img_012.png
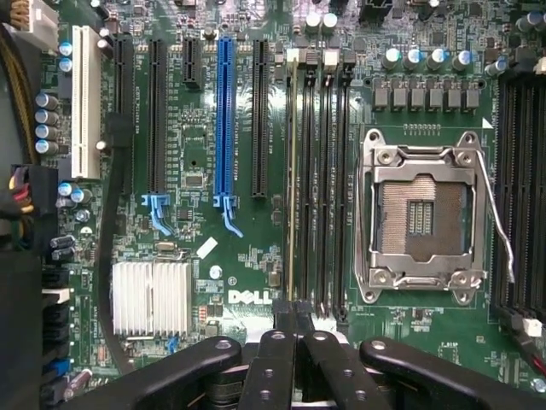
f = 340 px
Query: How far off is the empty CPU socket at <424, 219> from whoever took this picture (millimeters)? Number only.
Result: 196
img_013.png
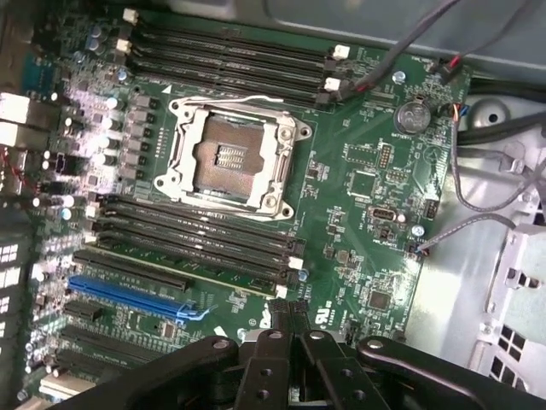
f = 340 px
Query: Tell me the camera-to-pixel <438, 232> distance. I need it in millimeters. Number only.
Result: 225
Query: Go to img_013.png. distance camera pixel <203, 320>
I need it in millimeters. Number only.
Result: 245
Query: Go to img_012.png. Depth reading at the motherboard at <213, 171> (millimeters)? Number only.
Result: 201
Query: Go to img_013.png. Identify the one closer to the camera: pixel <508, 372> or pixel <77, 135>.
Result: pixel <508, 372>
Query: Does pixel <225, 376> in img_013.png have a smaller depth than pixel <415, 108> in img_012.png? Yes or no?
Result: yes
